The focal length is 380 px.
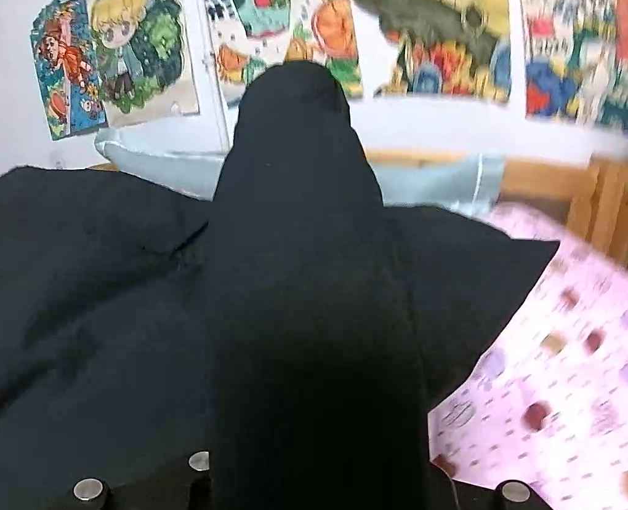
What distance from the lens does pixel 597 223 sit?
1.653ft

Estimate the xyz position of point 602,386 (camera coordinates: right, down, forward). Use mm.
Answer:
(183, 77, 178)

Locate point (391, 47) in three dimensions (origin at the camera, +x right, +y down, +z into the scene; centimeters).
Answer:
(12.9, -34.7, 55.6)

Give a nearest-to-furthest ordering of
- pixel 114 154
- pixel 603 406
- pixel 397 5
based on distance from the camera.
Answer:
pixel 603 406 < pixel 397 5 < pixel 114 154

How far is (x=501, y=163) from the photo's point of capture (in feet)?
1.627

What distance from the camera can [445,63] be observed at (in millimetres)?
546

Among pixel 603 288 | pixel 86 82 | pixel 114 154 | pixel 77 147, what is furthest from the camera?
pixel 77 147

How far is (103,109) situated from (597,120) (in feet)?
3.308

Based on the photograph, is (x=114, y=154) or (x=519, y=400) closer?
(x=519, y=400)

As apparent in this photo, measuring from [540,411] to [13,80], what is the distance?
130.1 cm

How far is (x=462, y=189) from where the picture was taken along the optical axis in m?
0.507

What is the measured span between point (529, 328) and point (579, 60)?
0.533m

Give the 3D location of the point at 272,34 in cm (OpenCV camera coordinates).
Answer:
(-6.9, -39.3, 59.1)

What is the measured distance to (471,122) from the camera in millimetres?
581

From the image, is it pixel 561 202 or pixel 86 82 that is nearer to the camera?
pixel 561 202

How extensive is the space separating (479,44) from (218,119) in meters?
0.497

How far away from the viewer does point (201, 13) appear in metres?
0.591

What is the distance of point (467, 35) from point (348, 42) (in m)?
0.198

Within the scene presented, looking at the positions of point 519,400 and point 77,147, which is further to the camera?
point 77,147

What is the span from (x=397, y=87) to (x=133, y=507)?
25.70 inches

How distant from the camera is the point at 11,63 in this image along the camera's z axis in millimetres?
729

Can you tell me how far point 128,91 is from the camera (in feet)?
2.313

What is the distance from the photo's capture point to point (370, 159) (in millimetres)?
606
